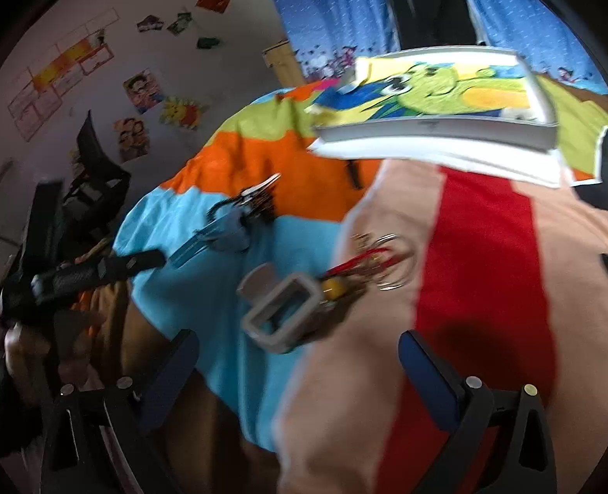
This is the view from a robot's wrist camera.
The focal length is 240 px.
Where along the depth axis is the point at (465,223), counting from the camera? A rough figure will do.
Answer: 19 cm
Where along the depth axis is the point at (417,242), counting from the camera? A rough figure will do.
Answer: 18 cm
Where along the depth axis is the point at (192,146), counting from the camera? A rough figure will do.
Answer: 182 cm
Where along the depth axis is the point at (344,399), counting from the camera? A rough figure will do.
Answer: 13 cm
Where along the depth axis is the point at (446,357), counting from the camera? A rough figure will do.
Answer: 12 cm
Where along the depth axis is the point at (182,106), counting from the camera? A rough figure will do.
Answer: 161 cm
